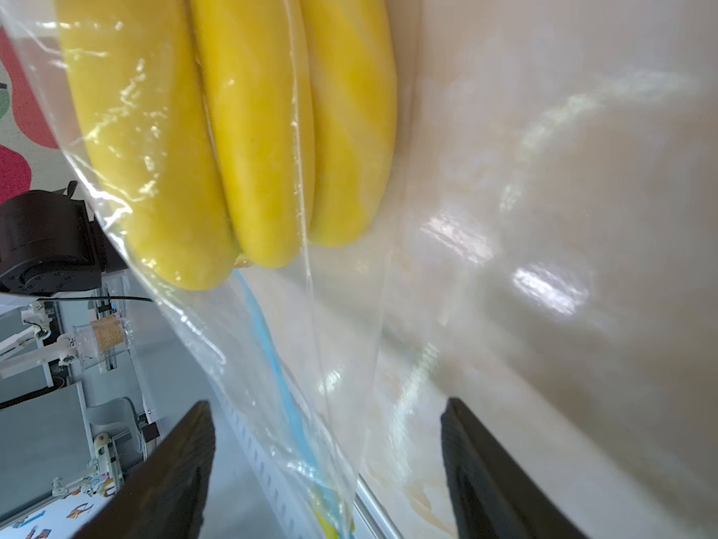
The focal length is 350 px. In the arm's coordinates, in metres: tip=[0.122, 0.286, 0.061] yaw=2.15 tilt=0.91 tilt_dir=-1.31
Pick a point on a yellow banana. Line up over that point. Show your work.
Yellow banana: pixel (350, 48)
Where the gripper would land: (434, 353)
Error right in the picture ≈ -0.018 m
Error up in the picture ≈ 0.095 m
Picture right, in the arm's axes = (cos(yaw), sin(yaw)) = (cos(2.15), sin(2.15)) = (-0.547, 0.837)
Picture up, in the arm's axes = (-sin(yaw), cos(yaw)) = (-0.837, -0.547)
Move = error right * picture right + error up * picture up = -0.018 * (-0.547, 0.837) + 0.095 * (-0.837, -0.547) = (-0.070, -0.067) m
Goal = tip + move = (0.122, 0.286) + (-0.070, -0.067) = (0.052, 0.219) m
Length of the move = sqrt((-0.070)^2 + (-0.067)^2) = 0.097 m
Lined up before the move (within 0.02 m)? 0.097 >= 0.02, so no
